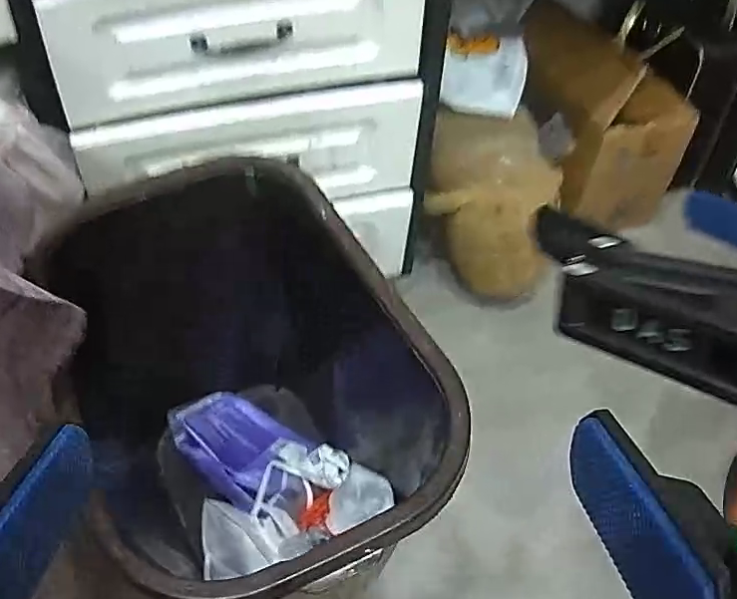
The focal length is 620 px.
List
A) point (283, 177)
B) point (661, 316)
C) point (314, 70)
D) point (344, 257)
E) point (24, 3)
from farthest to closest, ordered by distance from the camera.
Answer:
1. point (314, 70)
2. point (24, 3)
3. point (283, 177)
4. point (344, 257)
5. point (661, 316)

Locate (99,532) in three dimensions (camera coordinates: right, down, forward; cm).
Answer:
(-13.2, 12.0, 27.1)

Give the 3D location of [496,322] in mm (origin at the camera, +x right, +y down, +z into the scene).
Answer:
(217, 40, 1028)

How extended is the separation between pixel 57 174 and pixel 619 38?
1047 mm

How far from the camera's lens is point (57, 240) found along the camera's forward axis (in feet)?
1.280

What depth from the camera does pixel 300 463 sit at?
0.562m

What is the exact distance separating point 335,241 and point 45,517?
0.322m

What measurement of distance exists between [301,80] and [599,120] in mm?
536

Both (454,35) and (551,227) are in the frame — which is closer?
(551,227)

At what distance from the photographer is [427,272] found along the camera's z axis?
1086 millimetres

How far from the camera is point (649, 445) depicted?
895 mm

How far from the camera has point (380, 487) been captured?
48.3 cm

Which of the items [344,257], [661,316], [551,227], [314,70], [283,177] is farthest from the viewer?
[314,70]

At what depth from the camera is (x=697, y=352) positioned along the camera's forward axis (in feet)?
0.450

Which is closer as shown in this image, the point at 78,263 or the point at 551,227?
the point at 551,227

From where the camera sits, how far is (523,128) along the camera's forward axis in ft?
3.242

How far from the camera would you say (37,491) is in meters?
0.086

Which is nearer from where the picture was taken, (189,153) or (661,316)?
(661,316)

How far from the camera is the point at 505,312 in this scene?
104.2 cm

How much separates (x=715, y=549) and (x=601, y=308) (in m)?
0.092

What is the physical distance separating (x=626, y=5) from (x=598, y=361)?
2.397 ft

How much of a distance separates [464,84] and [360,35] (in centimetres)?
32.5

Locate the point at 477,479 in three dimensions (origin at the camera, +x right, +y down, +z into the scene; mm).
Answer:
(159, 263, 857)
